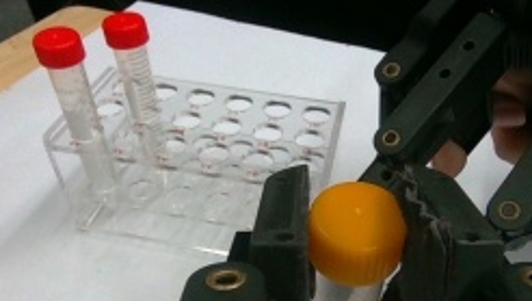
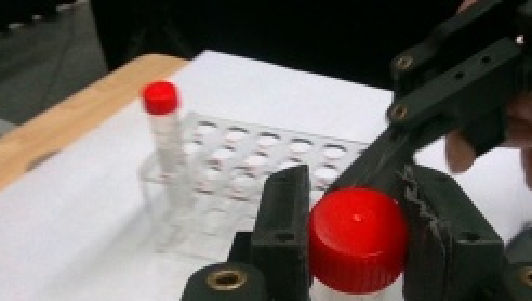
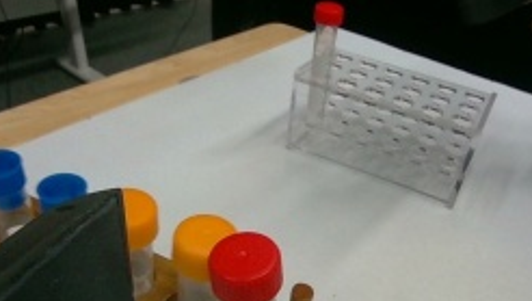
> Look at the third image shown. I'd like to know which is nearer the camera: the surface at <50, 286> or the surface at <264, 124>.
the surface at <50, 286>
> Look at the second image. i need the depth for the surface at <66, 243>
about 358 millimeters
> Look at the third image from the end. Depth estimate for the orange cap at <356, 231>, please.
about 84 millimeters
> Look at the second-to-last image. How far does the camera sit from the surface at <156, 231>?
about 332 millimeters
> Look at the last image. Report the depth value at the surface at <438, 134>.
about 347 millimeters
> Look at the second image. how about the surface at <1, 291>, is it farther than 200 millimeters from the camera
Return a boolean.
true
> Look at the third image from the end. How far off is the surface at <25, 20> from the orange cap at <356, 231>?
about 2113 millimeters
